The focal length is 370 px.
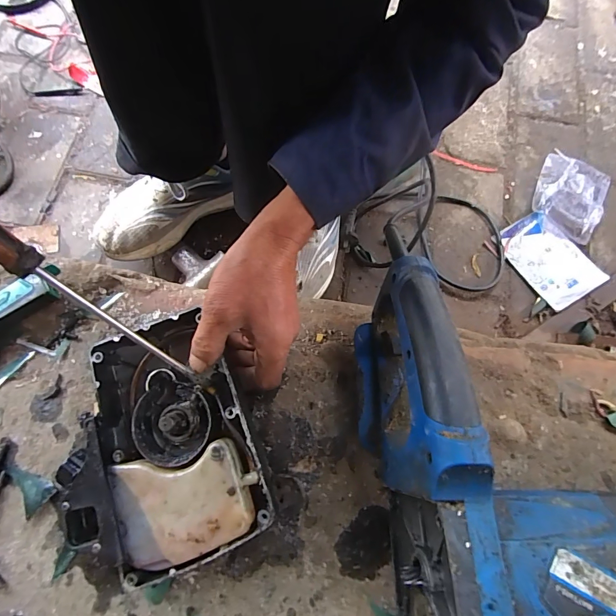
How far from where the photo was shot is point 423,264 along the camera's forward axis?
0.316m

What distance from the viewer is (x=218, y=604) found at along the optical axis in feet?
0.962

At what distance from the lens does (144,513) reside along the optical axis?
0.913 feet

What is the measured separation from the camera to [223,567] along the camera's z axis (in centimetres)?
30.3

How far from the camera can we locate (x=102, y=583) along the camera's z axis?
29.4 cm

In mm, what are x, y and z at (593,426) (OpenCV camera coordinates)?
(279, 117, 371)

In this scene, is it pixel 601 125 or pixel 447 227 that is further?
pixel 601 125

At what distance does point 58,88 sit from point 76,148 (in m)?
0.156

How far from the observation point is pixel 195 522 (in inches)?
10.62

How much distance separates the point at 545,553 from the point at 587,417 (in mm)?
200

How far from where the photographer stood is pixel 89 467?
28.1 centimetres

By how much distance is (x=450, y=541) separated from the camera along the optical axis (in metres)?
0.222

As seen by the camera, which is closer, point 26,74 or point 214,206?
point 214,206

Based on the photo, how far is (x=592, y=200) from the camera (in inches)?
25.05

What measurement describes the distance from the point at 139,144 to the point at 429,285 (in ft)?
1.059

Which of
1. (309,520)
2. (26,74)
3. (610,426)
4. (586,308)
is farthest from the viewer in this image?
(26,74)

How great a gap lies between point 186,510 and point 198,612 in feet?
0.318

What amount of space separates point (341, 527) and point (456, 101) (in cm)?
35.7

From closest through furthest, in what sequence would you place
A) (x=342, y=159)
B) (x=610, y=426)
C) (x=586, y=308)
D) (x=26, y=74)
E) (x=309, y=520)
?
(x=342, y=159) → (x=309, y=520) → (x=610, y=426) → (x=586, y=308) → (x=26, y=74)

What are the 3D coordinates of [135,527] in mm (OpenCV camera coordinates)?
(-135, 172, 278)

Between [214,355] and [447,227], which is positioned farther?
[447,227]

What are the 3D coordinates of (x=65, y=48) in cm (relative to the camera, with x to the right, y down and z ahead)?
(-48.2, -51.3, 72.8)

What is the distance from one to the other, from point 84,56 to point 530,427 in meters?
0.948
